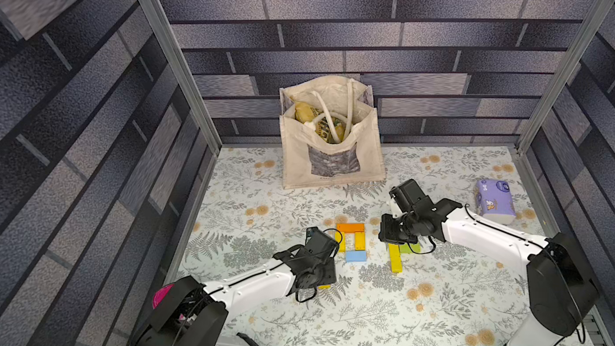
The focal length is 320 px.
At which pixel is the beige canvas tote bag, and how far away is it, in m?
(330, 129), 0.975 m
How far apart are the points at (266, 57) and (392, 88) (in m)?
0.421
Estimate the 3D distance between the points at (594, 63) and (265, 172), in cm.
107.3
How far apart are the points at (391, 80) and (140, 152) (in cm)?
76.3
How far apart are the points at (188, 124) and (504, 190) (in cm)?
106.9
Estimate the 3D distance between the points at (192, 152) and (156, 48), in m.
0.345
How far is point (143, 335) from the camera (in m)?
0.445
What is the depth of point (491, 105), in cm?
115.0
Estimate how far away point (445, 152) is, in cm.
122.2
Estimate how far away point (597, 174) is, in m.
0.890
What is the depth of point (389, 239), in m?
0.784
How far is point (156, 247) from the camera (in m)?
0.905
